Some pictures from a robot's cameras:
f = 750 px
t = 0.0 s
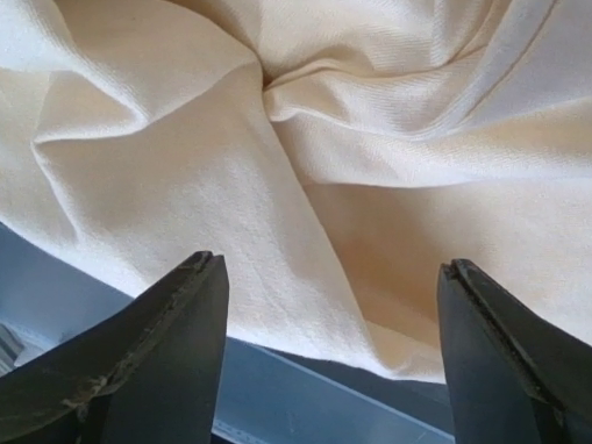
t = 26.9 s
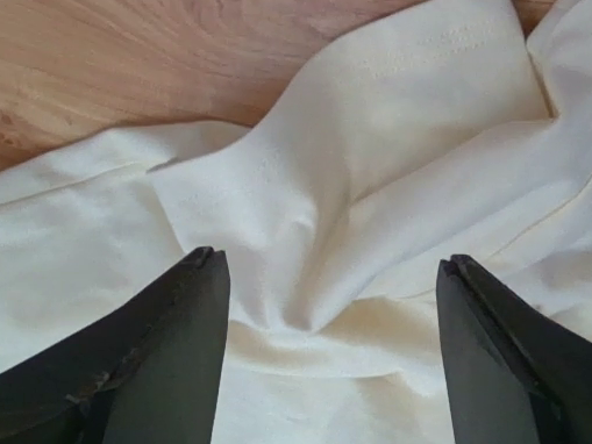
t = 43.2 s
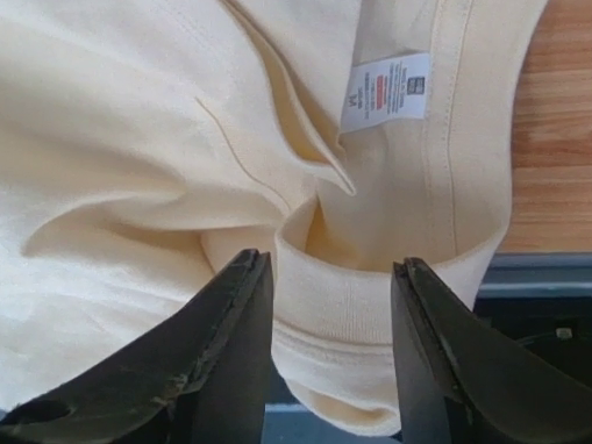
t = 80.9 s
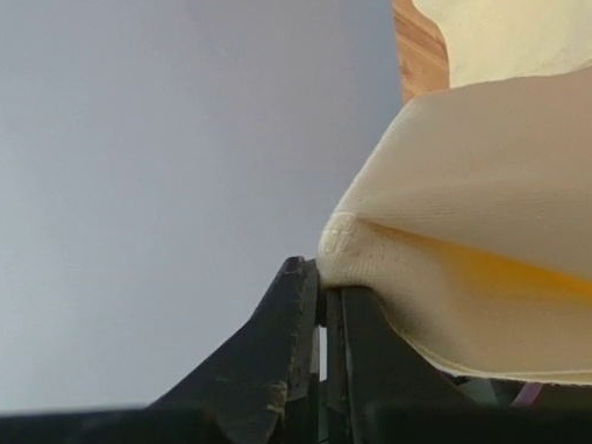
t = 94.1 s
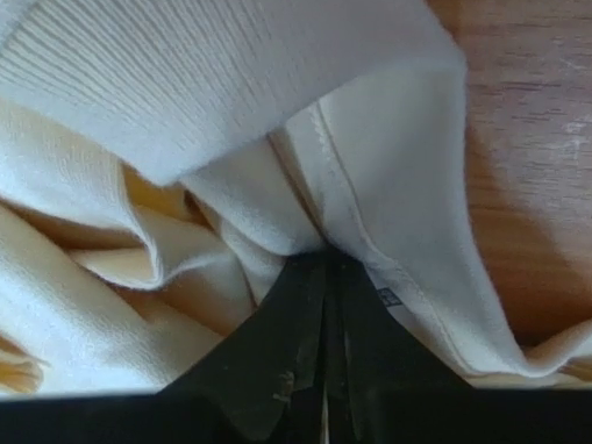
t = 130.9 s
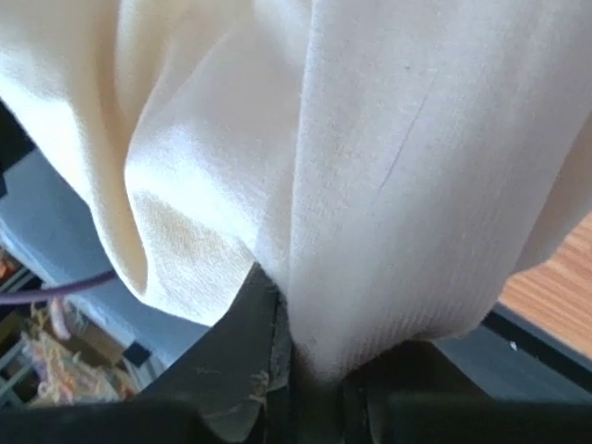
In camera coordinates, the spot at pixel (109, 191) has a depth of 6.5 inches.
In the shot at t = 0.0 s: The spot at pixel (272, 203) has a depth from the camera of 8.3 inches.
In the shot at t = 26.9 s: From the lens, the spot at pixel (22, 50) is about 13.1 inches away.
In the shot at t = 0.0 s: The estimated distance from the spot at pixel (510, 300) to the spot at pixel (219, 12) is 4.8 inches.
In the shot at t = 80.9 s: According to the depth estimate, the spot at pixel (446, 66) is 26.4 inches from the camera.
